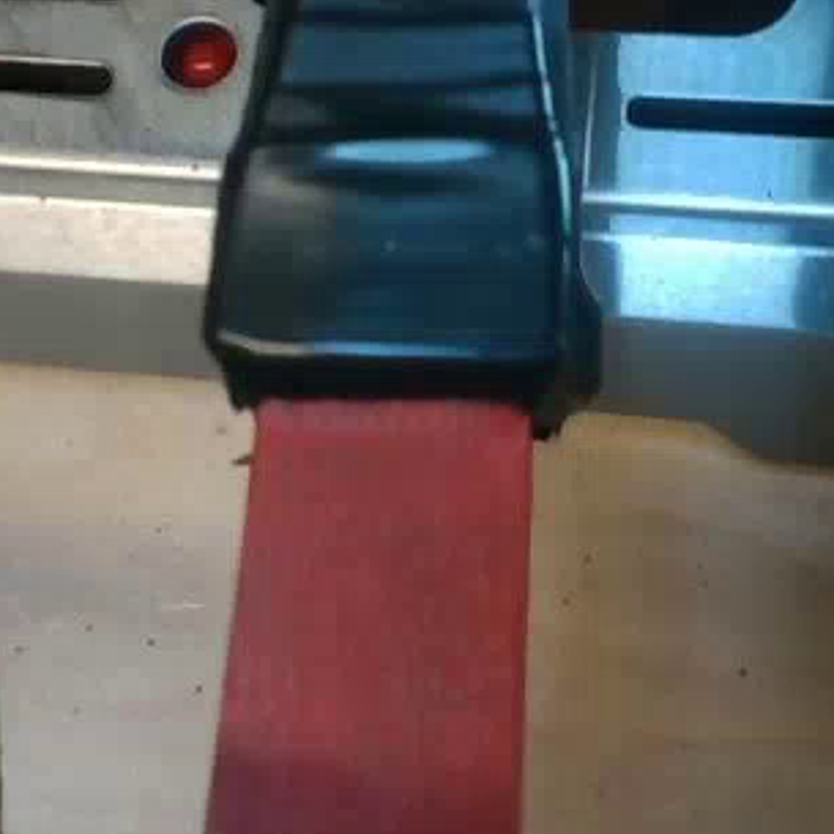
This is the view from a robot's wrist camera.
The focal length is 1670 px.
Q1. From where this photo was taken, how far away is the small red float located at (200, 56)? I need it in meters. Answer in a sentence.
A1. The estimated depth of the small red float located at (200, 56) from the camera is 0.240 m.

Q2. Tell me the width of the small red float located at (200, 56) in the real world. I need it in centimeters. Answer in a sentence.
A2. The breadth of the small red float located at (200, 56) is about 1.1 cm.

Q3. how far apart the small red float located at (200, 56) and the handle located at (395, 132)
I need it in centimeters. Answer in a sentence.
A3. The real-world distance between the small red float located at (200, 56) and the handle located at (395, 132) is approximately 12.8 cm.

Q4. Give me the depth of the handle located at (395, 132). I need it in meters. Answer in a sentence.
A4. Measured from the camera, the handle located at (395, 132) is 0.117 m away.

